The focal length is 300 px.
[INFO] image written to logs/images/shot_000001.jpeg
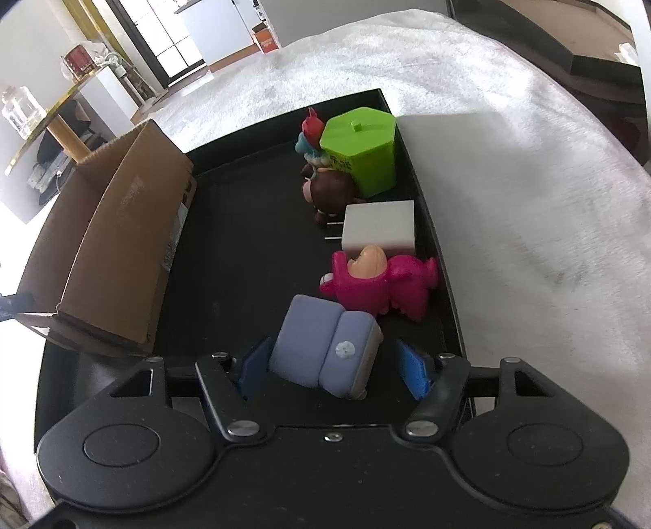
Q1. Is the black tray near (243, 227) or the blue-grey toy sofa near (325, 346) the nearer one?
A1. The nearer to the camera, of the black tray near (243, 227) and the blue-grey toy sofa near (325, 346), is the blue-grey toy sofa.

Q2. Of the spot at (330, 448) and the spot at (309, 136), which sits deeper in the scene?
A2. Given the spot at (330, 448) and the spot at (309, 136), the farther one from the lens is the spot at (309, 136).

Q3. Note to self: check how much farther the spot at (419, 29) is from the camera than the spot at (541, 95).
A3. From the viewpoint, the spot at (419, 29) is farther than the spot at (541, 95) by approximately 6.1 in.

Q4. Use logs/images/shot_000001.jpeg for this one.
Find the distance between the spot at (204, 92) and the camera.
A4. The range from the camera to the spot at (204, 92) is 20.7 in.

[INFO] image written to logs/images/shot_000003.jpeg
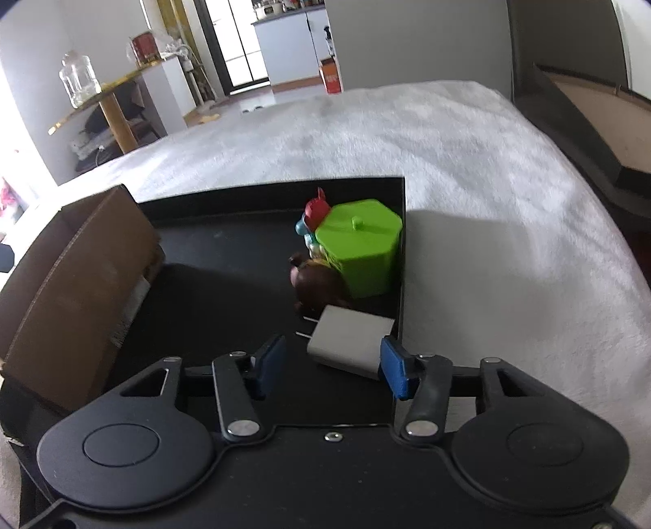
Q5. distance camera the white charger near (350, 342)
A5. From the viewpoint of this photo, the white charger near (350, 342) is 6.7 in away.

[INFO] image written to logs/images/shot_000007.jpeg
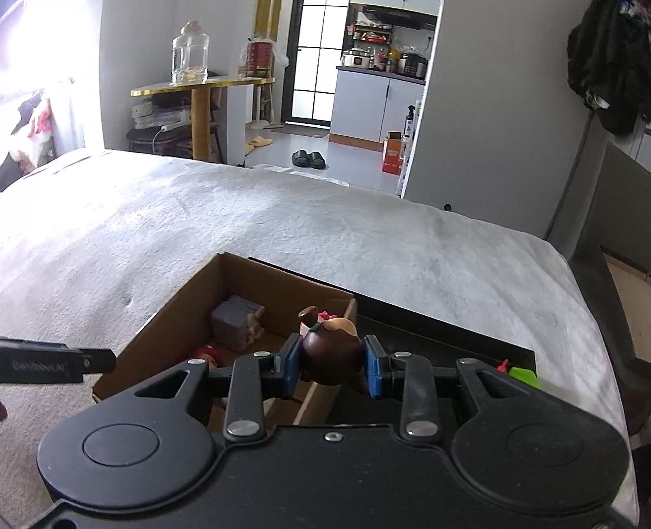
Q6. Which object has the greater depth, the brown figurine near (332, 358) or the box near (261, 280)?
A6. Comparing how far the brown figurine near (332, 358) and the box near (261, 280) are from the camera, the farther is the box.

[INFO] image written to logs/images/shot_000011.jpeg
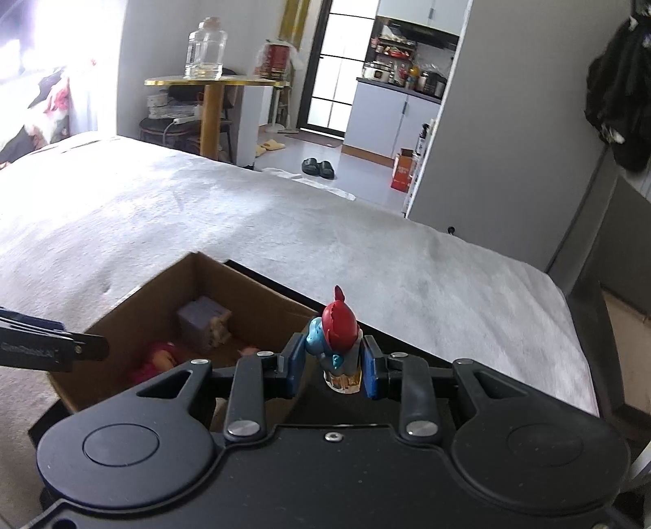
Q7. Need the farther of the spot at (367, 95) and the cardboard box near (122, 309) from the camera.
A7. Measured from the camera, the farther of the spot at (367, 95) and the cardboard box near (122, 309) is the spot at (367, 95).

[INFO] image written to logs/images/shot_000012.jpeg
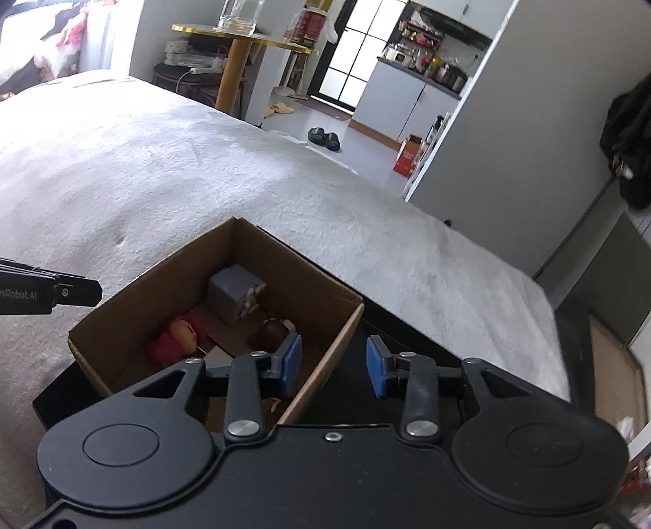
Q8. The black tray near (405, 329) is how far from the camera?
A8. In camera coordinates, the black tray near (405, 329) has a depth of 14.2 in.

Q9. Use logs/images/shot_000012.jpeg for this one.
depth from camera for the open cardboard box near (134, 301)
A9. The z-distance from the camera to the open cardboard box near (134, 301) is 7.7 in.

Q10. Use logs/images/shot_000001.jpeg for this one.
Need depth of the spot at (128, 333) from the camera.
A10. The camera sees the spot at (128, 333) at a depth of 6.9 in.

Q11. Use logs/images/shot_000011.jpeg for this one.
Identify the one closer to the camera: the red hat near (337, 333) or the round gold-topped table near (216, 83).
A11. Between the round gold-topped table near (216, 83) and the red hat near (337, 333), the nearer to the camera turns out to be the red hat.

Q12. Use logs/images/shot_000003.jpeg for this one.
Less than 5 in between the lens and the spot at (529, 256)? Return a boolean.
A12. false

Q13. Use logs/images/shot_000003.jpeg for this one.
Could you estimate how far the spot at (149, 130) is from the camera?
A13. The range from the camera to the spot at (149, 130) is 56.0 in.

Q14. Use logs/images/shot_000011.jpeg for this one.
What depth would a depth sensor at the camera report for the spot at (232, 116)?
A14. The z-distance from the camera to the spot at (232, 116) is 61.3 in.

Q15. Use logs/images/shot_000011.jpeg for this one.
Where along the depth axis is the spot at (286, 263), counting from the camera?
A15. The image puts the spot at (286, 263) at a depth of 18.9 in.

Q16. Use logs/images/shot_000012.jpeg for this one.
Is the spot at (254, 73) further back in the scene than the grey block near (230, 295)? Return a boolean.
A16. true

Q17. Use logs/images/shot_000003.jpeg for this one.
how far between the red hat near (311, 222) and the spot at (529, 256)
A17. The red hat near (311, 222) and the spot at (529, 256) are 6.6 in apart.

